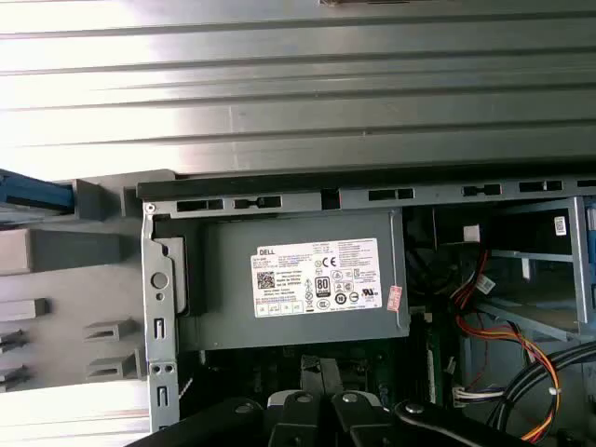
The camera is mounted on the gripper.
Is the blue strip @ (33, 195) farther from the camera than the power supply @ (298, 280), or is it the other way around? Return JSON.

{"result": "blue strip"}

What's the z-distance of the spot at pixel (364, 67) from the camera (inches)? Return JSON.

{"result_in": 15.2}

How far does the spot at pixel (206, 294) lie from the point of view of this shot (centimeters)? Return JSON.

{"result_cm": 22.0}

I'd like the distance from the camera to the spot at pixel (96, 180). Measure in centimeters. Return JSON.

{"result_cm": 37.1}

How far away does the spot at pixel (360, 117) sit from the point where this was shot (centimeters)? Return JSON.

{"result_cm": 38.5}

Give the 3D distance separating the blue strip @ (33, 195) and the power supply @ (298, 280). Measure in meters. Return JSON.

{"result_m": 0.223}

